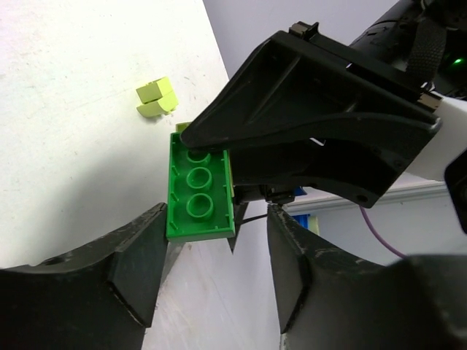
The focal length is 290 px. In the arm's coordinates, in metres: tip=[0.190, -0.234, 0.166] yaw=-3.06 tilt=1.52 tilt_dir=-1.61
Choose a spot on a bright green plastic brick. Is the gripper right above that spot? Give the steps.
Bright green plastic brick: pixel (200, 215)
Spot straight below the gripper: (22, 245)
Gap right in the image ≈ -0.011 m (as if seen from straight overhead; perspective puts the point's pixel right of the landing spot)
Gap up in the image ≈ -0.007 m (as if seen from straight overhead; perspective puts the point's pixel above the landing spot)
Image right, in the arm's axes = (cos(yaw), sin(yaw)) = (cos(-3.06), sin(-3.06)) = (-0.997, -0.082)
Image up, in the arm's axes = (-sin(yaw), cos(yaw)) = (0.082, -0.997)
Move = gap right * image right + gap up * image up = -0.011 * (-0.997, -0.082) + (-0.007) * (0.082, -0.997) = (0.010, 0.008) m
Target = tip + move = (0.190, -0.234) + (0.010, 0.008) = (0.200, -0.226) m
Distance to move = sqrt(0.010^2 + 0.008^2) = 0.013 m
Lined up (within 0.02 m)? 0.013 < 0.02, so yes
